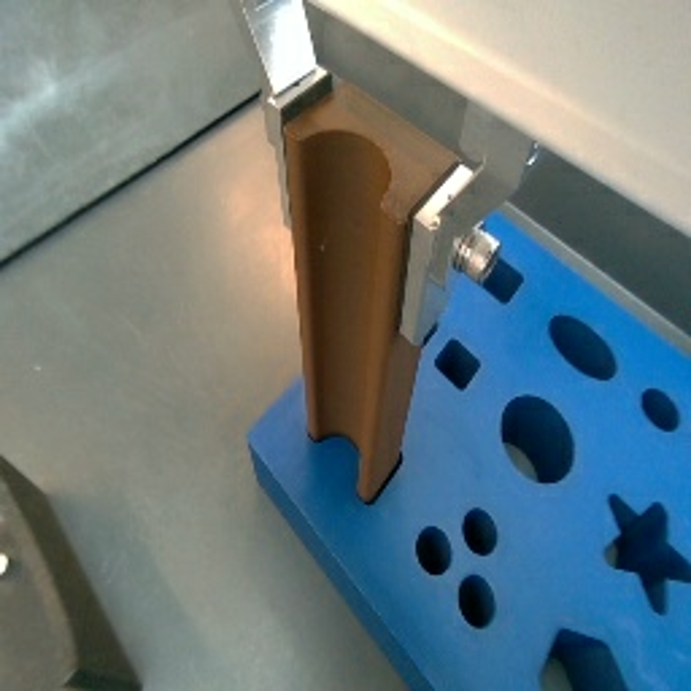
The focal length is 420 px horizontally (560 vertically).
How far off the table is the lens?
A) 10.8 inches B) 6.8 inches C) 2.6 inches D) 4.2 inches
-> A
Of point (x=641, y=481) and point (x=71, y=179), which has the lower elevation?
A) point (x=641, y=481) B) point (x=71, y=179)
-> B
